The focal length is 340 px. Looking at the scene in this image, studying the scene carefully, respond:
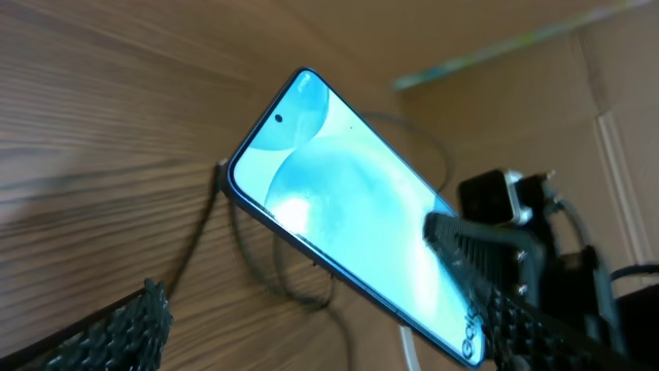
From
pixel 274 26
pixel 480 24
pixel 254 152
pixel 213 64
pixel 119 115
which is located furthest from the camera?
pixel 480 24

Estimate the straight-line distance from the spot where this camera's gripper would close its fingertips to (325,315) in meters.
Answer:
0.345

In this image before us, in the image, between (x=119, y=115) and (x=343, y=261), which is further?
(x=119, y=115)

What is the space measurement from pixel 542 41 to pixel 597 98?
0.183m

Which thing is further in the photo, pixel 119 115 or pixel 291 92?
pixel 119 115

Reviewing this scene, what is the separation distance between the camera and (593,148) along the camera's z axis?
0.744m

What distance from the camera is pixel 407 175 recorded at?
0.173m

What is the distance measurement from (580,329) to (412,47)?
0.687 m

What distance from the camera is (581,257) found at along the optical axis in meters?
0.194

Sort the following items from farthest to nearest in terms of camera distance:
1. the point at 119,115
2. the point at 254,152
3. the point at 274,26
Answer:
the point at 274,26 > the point at 119,115 > the point at 254,152

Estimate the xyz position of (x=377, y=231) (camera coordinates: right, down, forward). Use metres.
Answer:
(0.021, 0.020, 0.151)

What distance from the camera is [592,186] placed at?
74.5 cm

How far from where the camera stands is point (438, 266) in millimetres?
168

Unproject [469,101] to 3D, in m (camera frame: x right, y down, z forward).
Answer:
(0.364, -0.222, 0.875)

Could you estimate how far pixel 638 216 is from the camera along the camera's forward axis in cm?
70.5

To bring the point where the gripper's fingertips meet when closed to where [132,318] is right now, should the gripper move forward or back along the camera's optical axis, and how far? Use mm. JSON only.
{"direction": "back", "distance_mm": 17}

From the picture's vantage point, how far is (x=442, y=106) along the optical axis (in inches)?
35.76

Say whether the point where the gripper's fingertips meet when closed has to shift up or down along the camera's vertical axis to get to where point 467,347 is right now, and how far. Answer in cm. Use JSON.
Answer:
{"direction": "down", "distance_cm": 4.7}

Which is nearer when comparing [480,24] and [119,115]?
[119,115]

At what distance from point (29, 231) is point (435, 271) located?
22.5 centimetres

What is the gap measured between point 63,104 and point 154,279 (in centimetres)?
13.3

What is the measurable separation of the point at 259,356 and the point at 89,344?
277mm

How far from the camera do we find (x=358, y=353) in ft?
1.512

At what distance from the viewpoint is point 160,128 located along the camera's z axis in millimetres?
275

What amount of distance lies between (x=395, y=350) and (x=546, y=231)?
0.425 meters

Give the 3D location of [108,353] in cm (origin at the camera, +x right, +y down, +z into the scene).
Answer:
(-4.8, 3.6, 7.1)

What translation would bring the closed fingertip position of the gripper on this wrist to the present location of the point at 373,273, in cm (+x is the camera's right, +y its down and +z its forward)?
(1.9, 0.3, 4.7)
